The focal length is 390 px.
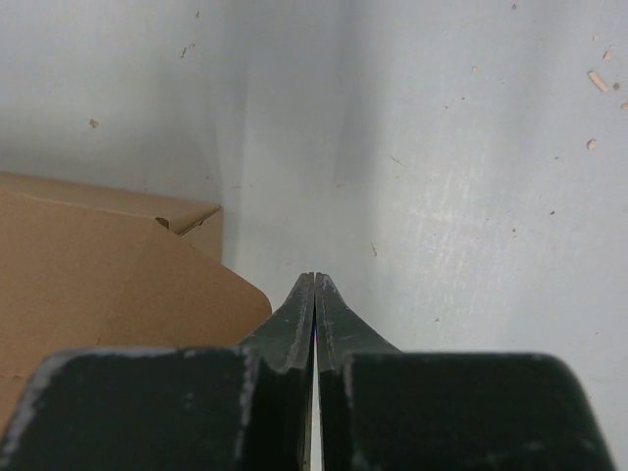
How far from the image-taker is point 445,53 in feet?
0.49

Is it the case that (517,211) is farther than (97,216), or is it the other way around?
(517,211)

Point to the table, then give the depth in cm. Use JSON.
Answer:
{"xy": [597, 80], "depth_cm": 14.4}

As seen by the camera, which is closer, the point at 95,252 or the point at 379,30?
the point at 95,252

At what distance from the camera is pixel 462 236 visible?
169 mm

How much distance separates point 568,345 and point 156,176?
0.687 ft

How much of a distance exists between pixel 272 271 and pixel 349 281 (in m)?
0.04

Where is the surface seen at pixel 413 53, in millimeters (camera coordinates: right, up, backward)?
(38, 73, -152)

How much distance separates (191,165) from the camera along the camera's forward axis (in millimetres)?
179

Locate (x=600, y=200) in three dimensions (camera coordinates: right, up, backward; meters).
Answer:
(0.116, 0.015, -0.156)

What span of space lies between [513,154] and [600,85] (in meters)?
0.04

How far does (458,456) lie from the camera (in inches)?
1.12

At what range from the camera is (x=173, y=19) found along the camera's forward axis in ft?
0.53

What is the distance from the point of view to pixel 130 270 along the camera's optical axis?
12.9 centimetres

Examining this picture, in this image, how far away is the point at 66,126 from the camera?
182mm

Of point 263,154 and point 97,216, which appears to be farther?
point 263,154

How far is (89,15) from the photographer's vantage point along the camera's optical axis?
16.5cm

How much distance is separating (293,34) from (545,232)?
134mm
